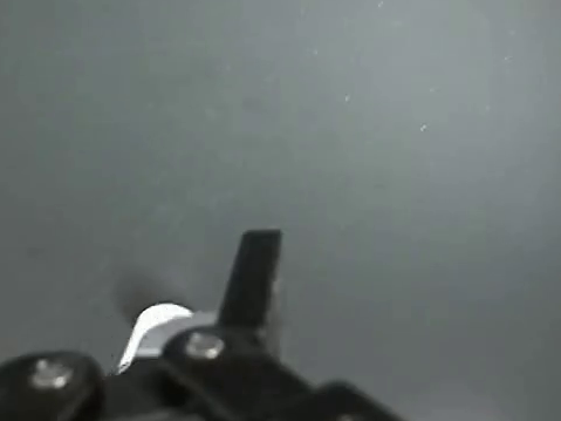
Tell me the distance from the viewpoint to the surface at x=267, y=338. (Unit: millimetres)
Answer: 133 mm.
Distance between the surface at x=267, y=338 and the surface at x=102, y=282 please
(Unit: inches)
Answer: 23.2 in.
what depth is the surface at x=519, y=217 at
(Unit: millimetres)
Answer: 626 mm.
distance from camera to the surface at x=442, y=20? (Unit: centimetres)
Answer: 54.3 cm.
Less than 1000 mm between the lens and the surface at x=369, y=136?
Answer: Yep.
